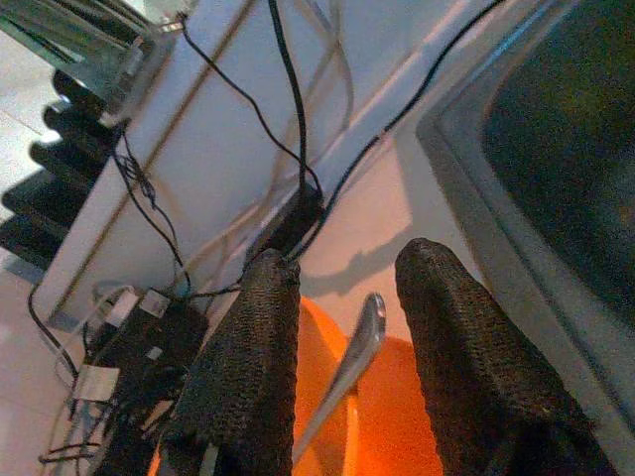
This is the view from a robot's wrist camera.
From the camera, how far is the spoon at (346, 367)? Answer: 131 mm
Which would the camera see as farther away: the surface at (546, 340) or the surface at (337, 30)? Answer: the surface at (337, 30)
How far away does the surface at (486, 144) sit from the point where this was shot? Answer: 290 mm
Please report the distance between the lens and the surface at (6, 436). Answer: 523 mm
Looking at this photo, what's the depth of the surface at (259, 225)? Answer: 514 mm
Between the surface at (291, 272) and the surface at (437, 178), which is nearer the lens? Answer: the surface at (291, 272)
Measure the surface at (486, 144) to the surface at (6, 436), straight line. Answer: 673 mm
